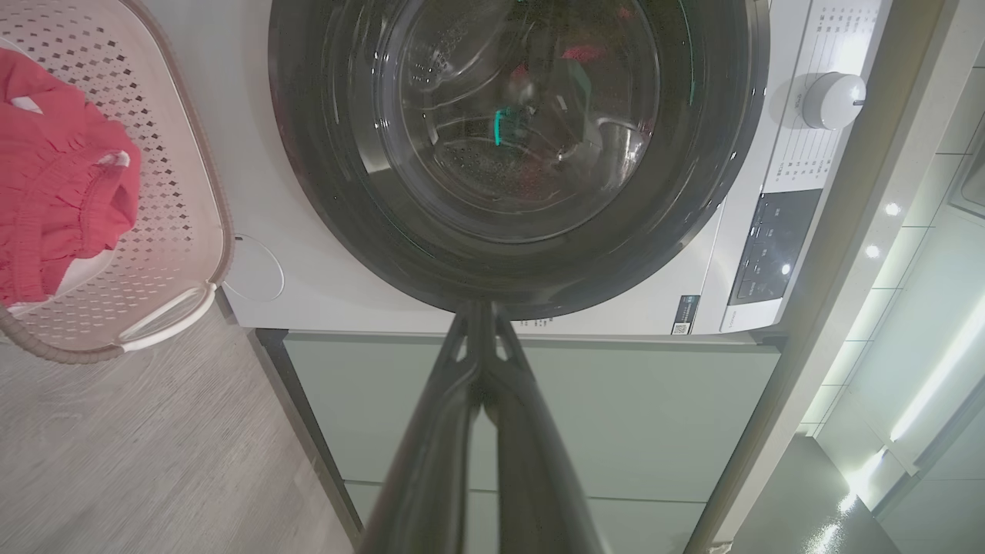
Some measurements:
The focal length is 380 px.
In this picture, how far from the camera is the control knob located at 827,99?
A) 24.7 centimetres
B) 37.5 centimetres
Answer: B
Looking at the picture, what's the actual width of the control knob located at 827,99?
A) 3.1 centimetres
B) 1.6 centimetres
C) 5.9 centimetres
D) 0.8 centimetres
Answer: C
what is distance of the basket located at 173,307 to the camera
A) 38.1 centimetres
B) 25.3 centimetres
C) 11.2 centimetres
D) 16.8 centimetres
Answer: A
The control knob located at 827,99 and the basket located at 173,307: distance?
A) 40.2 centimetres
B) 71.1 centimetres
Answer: B
